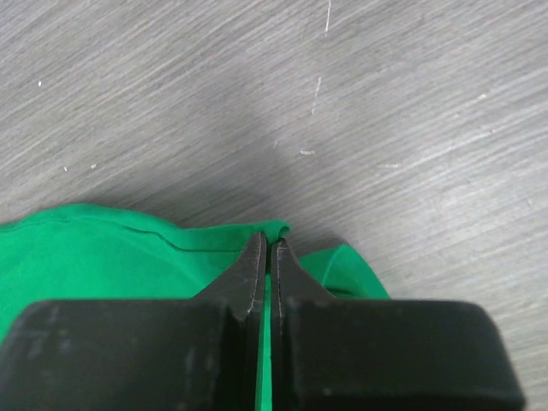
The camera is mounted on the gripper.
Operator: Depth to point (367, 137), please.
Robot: 19.2 centimeters
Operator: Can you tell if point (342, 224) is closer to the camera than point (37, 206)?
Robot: yep
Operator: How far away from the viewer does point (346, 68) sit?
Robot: 18.8 centimeters
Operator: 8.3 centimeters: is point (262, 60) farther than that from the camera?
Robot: yep
